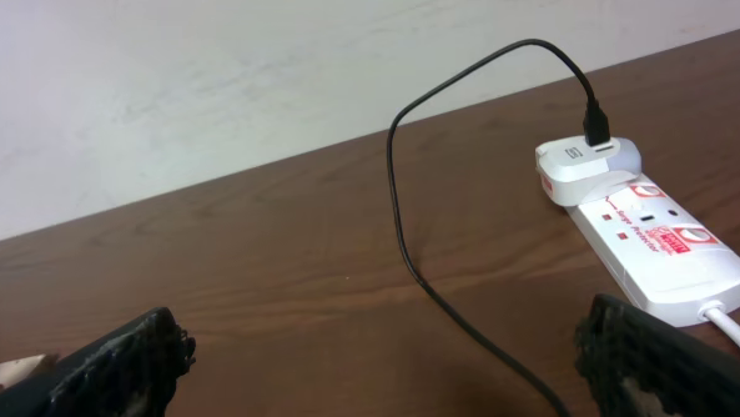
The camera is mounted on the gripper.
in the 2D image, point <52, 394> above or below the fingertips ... below
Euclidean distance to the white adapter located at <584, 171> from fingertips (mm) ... 265
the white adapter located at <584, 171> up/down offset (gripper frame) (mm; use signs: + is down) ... 41
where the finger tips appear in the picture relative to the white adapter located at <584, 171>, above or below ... below
